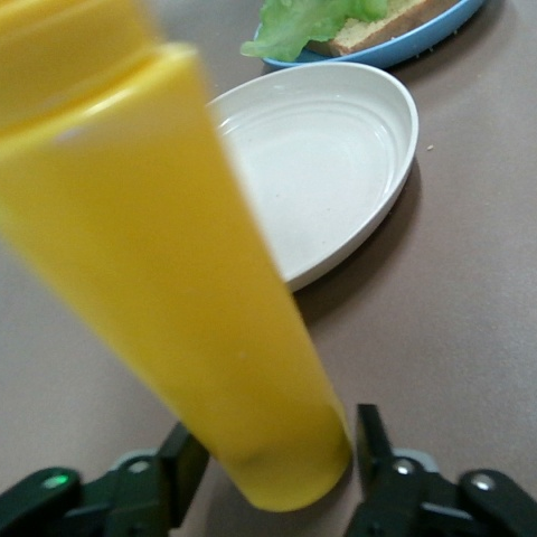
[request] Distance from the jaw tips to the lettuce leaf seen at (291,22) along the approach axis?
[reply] 0.197 meters
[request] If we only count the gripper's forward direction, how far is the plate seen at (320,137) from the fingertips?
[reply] 0.116 meters
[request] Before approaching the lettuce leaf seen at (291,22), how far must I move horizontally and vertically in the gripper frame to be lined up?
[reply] left by 0.006 meters; up by 0.230 meters
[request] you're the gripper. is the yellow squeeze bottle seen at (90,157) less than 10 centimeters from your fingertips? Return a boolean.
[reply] false
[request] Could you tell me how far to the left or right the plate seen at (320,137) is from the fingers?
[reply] right by 0.015 meters
